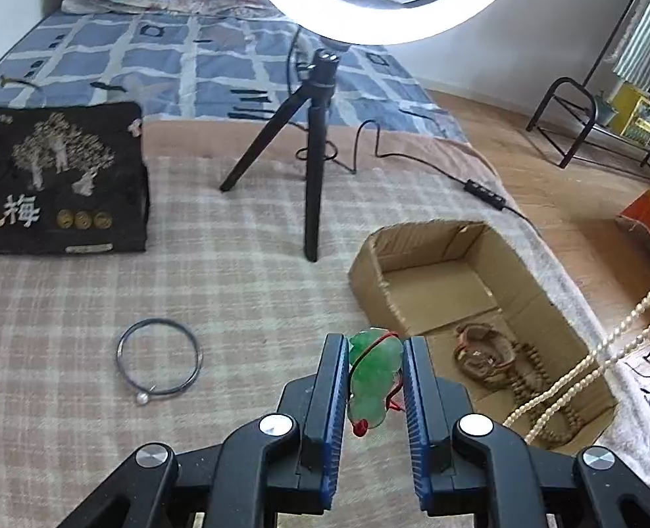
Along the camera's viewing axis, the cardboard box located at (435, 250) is 432 millimeters out.
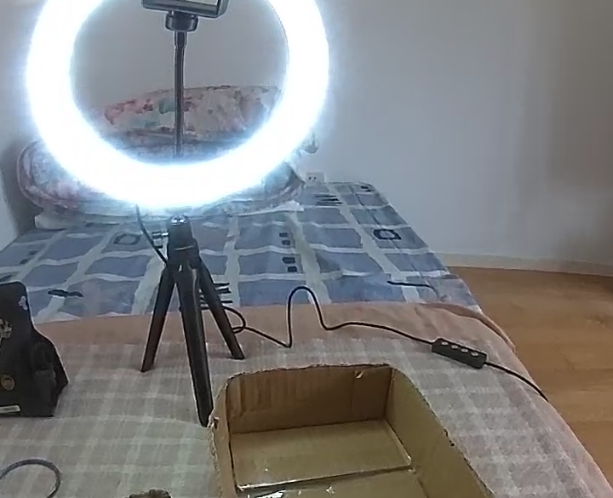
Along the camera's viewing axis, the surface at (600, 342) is 1393 millimeters out.
